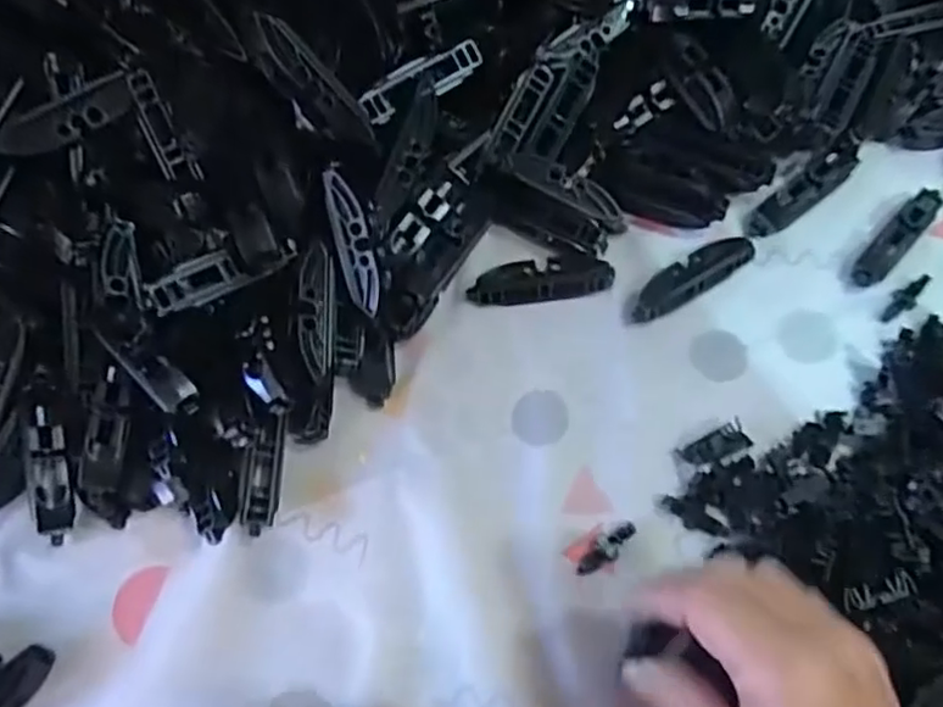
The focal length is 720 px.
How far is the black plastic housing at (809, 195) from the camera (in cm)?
42.6
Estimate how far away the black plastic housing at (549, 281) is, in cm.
41.0
